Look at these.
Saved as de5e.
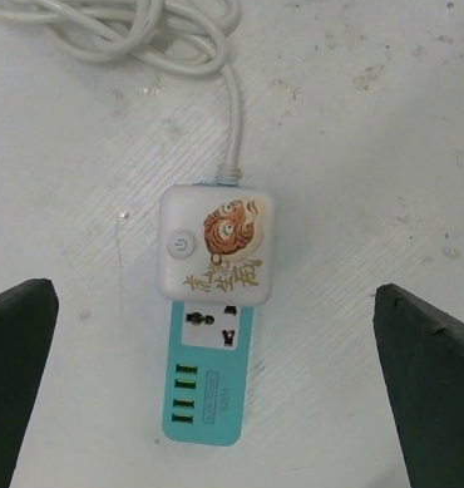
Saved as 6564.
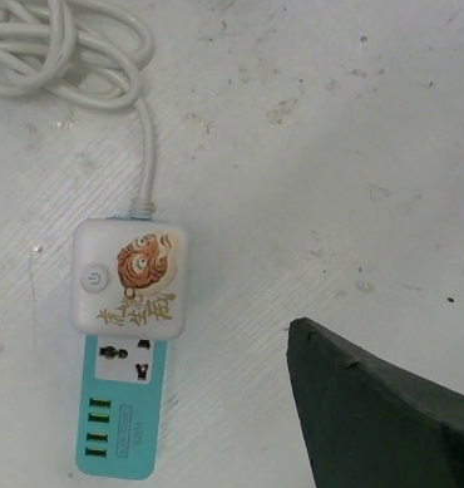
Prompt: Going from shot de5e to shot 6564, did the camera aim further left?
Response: no

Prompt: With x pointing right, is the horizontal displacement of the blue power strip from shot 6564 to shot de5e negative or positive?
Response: positive

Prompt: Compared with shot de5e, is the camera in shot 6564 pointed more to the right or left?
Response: right

